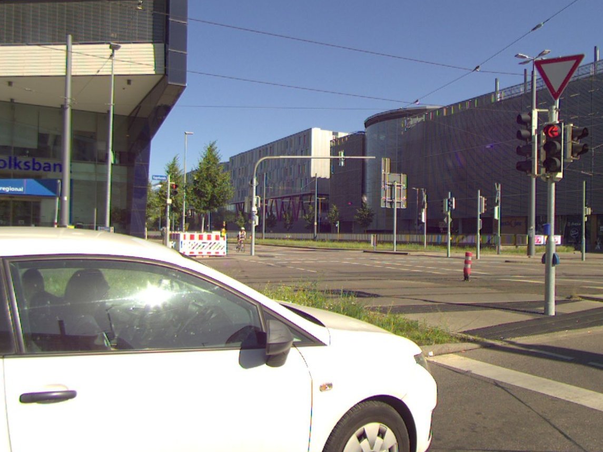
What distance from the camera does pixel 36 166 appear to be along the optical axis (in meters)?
31.2

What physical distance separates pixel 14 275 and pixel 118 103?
104ft

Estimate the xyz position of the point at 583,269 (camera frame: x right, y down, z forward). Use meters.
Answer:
(10.59, 1.56, 19.47)

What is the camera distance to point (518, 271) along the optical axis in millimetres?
17874

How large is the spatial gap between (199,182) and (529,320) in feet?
98.2

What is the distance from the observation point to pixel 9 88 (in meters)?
28.4

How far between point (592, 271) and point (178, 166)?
113 ft

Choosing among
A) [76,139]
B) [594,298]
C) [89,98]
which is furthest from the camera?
[76,139]

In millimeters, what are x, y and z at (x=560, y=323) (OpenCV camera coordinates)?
(3928, 1420, 7872)

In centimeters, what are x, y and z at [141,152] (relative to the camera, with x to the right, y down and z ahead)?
(-962, -426, 3130)

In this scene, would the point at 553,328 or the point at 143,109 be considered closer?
the point at 553,328

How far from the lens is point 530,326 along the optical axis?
25.0ft

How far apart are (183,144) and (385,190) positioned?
53.9 feet

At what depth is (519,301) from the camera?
9852 millimetres

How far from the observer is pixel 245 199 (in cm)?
2798

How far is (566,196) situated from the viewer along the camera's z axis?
229 feet

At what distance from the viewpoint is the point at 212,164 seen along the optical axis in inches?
1448

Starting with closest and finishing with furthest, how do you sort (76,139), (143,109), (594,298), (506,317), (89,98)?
(506,317), (594,298), (89,98), (143,109), (76,139)

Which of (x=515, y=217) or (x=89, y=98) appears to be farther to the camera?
(x=515, y=217)

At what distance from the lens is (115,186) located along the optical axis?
38149 millimetres

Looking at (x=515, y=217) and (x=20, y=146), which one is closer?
(x=20, y=146)

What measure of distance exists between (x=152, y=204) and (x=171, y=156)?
10.7m

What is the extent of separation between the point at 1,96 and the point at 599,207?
65.6 meters
